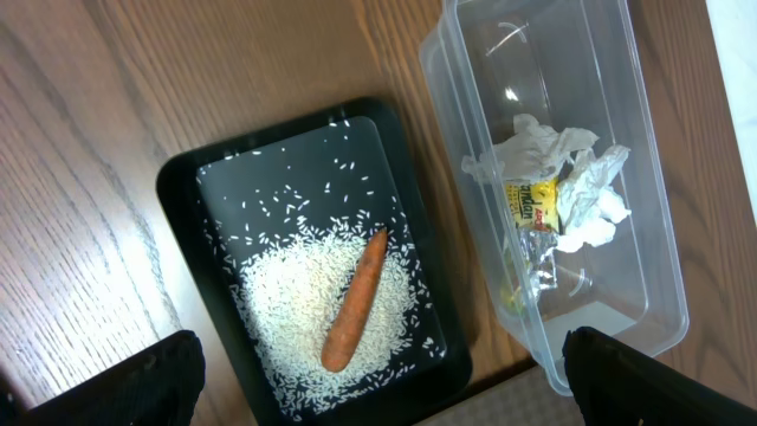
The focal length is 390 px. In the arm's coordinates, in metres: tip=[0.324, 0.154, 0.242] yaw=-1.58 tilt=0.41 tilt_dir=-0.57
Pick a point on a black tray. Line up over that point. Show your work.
Black tray: pixel (243, 167)
Spot straight below the gripper: (314, 220)
Offset right in the image: about -0.059 m
Offset up in the image: about 0.045 m
Image right, in the arm's axes = (cos(yaw), sin(yaw)) = (cos(-1.58), sin(-1.58)) = (-0.009, -1.000)
Image up, in the arm's axes = (-sin(yaw), cos(yaw)) = (1.000, -0.009)
Move = offset right * image right + offset up * image up = -0.059 * (-0.009, -1.000) + 0.045 * (1.000, -0.009) = (0.046, 0.059) m
New position = tip + move = (0.324, 0.154) + (0.046, 0.059) = (0.370, 0.213) m
Length of the move = sqrt(0.046^2 + 0.059^2) = 0.075 m
Already lined up (within 0.02 m)? 0.075 >= 0.02, so no
